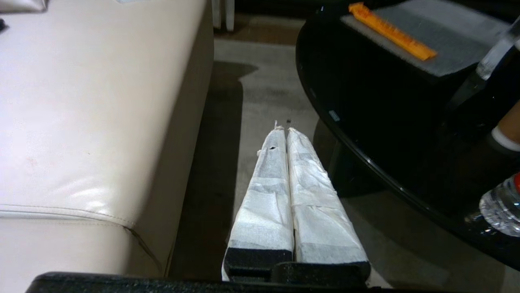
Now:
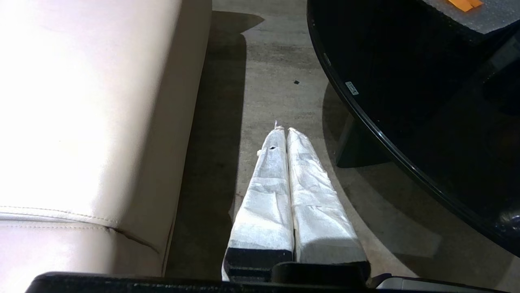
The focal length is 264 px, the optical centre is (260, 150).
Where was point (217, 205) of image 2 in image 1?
[214, 233]
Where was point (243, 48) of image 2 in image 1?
[240, 92]
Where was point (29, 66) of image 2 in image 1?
[64, 95]
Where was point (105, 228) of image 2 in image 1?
[122, 227]
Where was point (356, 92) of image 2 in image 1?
[338, 118]
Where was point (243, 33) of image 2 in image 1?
[240, 79]
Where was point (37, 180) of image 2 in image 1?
[66, 185]
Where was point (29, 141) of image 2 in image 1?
[61, 154]
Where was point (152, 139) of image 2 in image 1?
[164, 157]
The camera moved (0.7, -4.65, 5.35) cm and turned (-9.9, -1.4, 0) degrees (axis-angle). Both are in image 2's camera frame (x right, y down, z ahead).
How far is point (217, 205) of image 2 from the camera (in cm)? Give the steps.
In image 1: (214, 233)
Lens distortion: small
With the camera's turn undone = (214, 233) rotated by (9.9, 1.4, 0) degrees = (222, 185)
Disparity in y = 185 − 205 = -20 px
Pixels from centre = 185 − 150 = 35 px
Depth = (focal length × move down − pixels from centre × move ahead) ÷ disparity = (264 × (-4.65) − 35 × 5.35) ÷ (-20) = (-1227.6 − 187.25) ÷ (-20) = -1414.85 ÷ (-20) = 70.7 cm
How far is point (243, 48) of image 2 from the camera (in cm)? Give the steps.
In image 1: (240, 92)
Lens distortion: small
With the camera's turn undone = (240, 92) rotated by (9.9, 1.4, 0) degrees = (246, 42)
Disparity in y = 42 − 48 = -6 px, too small to triangulate
Depth ≈ 104.0 cm
